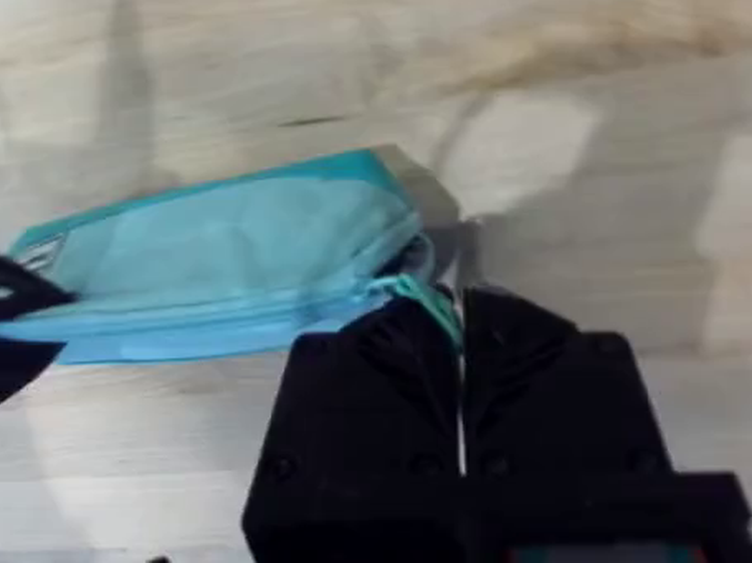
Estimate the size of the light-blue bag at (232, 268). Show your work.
True size: about 14.5 cm
Opposite edges: (45, 309), (420, 227)
Size in the image = sqrt((420 - 45)^2 + (309 - 227)^2) = 384 px
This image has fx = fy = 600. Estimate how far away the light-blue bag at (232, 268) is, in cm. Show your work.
Depth = focal length * true size / size in the image = 600 * 14.5 / 384 = 22.7 cm
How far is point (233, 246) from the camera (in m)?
0.237
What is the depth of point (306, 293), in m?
0.218
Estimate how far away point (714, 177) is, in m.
0.273
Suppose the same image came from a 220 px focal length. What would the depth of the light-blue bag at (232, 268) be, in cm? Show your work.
Depth = focal length * true size / size in the image = 220 * 14.5 / 384 = 8.3 cm
